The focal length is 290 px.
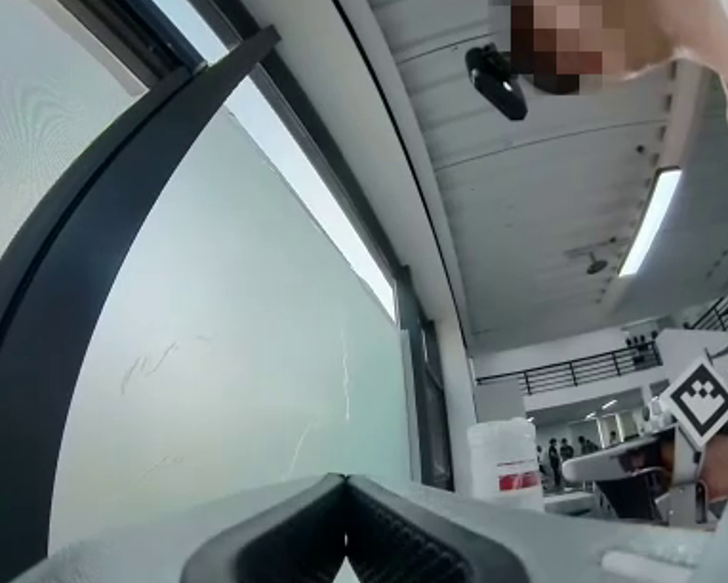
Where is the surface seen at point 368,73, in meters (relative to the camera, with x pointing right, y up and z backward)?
(0.034, 0.959, -1.139)

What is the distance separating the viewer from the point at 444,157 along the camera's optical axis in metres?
1.80

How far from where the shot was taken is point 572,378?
639.7 cm

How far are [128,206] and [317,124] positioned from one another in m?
1.23

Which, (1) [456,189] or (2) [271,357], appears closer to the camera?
(2) [271,357]

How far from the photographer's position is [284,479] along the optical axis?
54.2cm

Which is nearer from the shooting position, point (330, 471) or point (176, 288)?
point (176, 288)

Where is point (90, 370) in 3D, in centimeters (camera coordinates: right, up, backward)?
(-35.7, -9.1, -27.3)

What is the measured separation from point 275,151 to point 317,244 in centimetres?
35.7

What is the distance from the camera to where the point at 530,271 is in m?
2.73

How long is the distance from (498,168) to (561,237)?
1018 millimetres

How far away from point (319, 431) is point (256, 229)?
0.57m

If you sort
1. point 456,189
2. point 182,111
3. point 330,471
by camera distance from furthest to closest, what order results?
point 456,189
point 330,471
point 182,111

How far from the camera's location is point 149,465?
29.8 cm

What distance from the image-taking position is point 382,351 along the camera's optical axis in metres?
1.43

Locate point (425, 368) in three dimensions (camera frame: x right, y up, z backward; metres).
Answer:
(0.456, -0.552, -2.015)

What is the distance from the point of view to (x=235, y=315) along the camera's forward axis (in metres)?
0.57

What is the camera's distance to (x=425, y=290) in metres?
2.53

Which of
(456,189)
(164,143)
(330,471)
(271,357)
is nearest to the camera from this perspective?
(164,143)

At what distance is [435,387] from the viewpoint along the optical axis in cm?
227.4

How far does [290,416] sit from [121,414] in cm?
40.0

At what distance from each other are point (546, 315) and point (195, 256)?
396.3 cm

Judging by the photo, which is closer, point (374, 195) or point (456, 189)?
point (374, 195)
